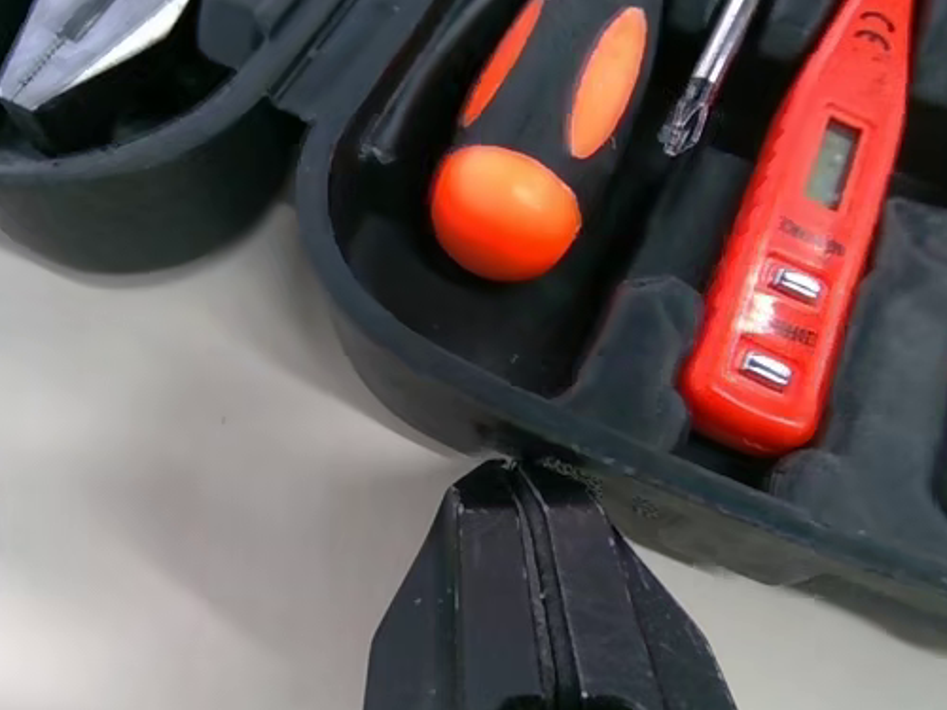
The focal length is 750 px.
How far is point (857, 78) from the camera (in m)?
0.114
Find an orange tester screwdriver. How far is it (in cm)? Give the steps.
Location: (764, 362)
Edge pixels: (747, 198), (874, 236)
Span in the image = sqrt((874 - 747)^2 + (236 - 198)^2) = 133 px
Real span: about 1.9 cm
Distance from the camera = focal length * real span / span in the image = 750 * 1.9 / 133 = 10.7 cm
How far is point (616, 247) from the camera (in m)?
0.117
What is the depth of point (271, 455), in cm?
11.1
